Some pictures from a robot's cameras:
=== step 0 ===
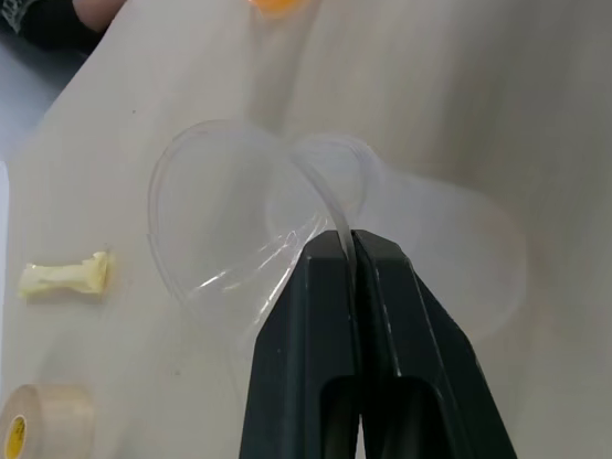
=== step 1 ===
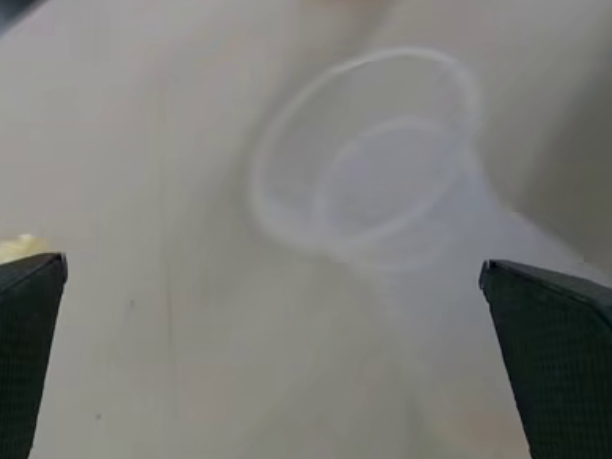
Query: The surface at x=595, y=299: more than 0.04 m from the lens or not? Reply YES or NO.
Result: YES.
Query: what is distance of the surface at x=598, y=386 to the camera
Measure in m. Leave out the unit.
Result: 0.076
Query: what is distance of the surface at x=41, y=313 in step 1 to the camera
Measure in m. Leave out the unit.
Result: 0.083
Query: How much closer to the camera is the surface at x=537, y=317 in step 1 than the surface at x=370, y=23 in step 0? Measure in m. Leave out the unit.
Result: 0.225
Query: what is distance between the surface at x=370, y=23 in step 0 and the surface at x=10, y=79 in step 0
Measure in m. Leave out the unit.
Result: 0.902
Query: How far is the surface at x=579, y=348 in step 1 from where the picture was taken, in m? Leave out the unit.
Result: 0.080
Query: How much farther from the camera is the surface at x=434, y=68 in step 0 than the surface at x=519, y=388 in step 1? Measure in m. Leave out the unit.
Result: 0.172
